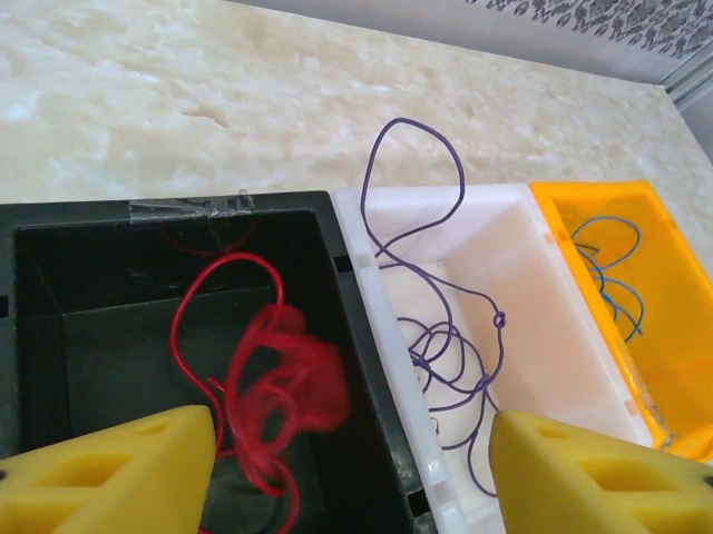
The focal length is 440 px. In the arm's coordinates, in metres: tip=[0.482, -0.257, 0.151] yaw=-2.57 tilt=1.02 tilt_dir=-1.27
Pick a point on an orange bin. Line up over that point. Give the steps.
Orange bin: pixel (667, 289)
Spot straight below the gripper: (237, 473)
Error right in the picture ≈ 0.253 m
Error up in the picture ≈ 0.116 m
Picture right, in the arm's axes = (cos(yaw), sin(yaw)) = (cos(-2.57), sin(-2.57)) = (-0.841, -0.541)
Picture up, in the arm's axes = (-sin(yaw), cos(yaw)) = (0.541, -0.841)
Move = error right × picture right + error up × picture up = 0.253 × (-0.841, -0.541) + 0.116 × (0.541, -0.841) = (-0.150, -0.234) m
Goal = tip + move = (0.482, -0.257) + (-0.150, -0.234) = (0.332, -0.491) m
Length of the move = √((-0.150)² + (-0.234)²) = 0.278 m
Lined up to begin with (within 0.02 m)? 0.278 ≥ 0.02, so no
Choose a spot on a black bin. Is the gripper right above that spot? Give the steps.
Black bin: pixel (357, 334)
Spot straight below the gripper: (237, 473)
Error right in the picture ≈ 0.025 m
Error up in the picture ≈ 0.044 m
Picture right, in the arm's axes = (cos(yaw), sin(yaw)) = (cos(-2.57), sin(-2.57)) = (-0.841, -0.541)
Picture up, in the arm's axes = (-sin(yaw), cos(yaw)) = (0.541, -0.841)
Move = error right × picture right + error up × picture up = 0.025 × (-0.841, -0.541) + 0.044 × (0.541, -0.841) = (0.003, -0.051) m
Goal = tip + move = (0.482, -0.257) + (0.003, -0.051) = (0.485, -0.308) m
Length of the move = √(0.003² + (-0.051)²) = 0.051 m
Lined up (within 0.02 m)? 0.051 ≥ 0.02, so no
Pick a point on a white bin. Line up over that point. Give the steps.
White bin: pixel (536, 289)
Spot straight below the gripper: (237, 473)
Error right in the picture ≈ 0.134 m
Error up in the picture ≈ 0.090 m
Picture right, in the arm's axes = (cos(yaw), sin(yaw)) = (cos(-2.57), sin(-2.57)) = (-0.841, -0.541)
Picture up, in the arm's axes = (-sin(yaw), cos(yaw)) = (0.541, -0.841)
Move = error right × picture right + error up × picture up = 0.134 × (-0.841, -0.541) + 0.090 × (0.541, -0.841) = (-0.064, -0.148) m
Goal = tip + move = (0.482, -0.257) + (-0.064, -0.148) = (0.418, -0.405) m
Length of the move = √((-0.064)² + (-0.148)²) = 0.161 m
Lined up to begin with (within 0.02 m)? 0.161 ≥ 0.02, so no
